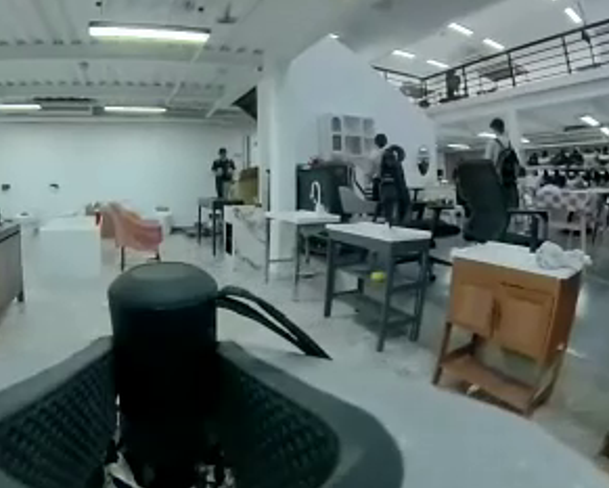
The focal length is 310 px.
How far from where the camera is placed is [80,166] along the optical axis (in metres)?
3.74

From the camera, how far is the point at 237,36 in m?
3.07

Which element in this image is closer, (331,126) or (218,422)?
(218,422)

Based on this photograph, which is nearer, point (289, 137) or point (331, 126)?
point (289, 137)

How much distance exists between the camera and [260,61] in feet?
11.97

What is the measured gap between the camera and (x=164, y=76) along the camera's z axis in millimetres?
3809

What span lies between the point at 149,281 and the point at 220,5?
327.5 cm

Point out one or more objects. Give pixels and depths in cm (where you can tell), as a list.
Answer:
- thin strap [266, 321]
- black handle [166, 367]: 9.2 cm

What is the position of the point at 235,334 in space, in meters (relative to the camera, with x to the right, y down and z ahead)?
(-0.472, 0.672, 2.318)

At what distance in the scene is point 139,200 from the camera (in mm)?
4307

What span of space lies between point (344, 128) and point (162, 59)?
2.60m

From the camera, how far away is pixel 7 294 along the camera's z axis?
1.74 meters

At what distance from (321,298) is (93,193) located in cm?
355.0

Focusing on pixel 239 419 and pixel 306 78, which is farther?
pixel 306 78

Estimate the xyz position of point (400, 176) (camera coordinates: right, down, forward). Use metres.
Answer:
(0.855, -0.555, 2.887)

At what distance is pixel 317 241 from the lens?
3372mm

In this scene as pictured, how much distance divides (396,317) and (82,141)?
14.902 ft

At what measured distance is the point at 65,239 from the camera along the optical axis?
2.86 meters
